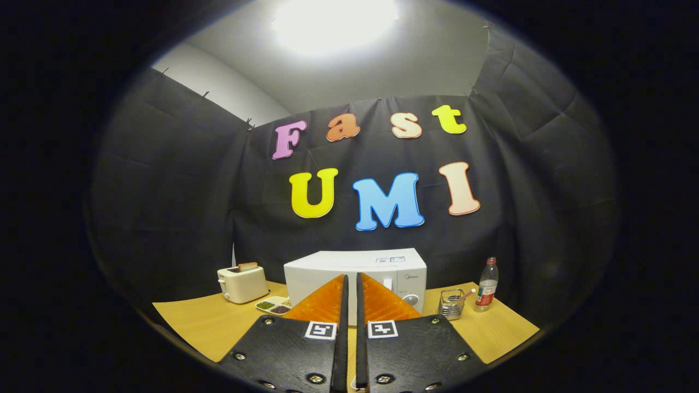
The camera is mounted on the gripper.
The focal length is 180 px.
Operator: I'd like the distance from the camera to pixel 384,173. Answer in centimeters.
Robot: 84.7
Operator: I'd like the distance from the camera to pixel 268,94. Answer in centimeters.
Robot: 186.2
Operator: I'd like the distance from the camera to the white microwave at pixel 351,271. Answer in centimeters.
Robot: 38.3
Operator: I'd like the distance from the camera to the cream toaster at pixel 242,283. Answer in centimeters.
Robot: 49.9
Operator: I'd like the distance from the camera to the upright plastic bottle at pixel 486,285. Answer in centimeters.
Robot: 32.9
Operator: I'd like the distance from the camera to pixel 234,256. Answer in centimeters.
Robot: 88.4
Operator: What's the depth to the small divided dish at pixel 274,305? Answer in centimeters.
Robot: 49.0
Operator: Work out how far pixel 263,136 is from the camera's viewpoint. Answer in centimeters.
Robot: 107.5
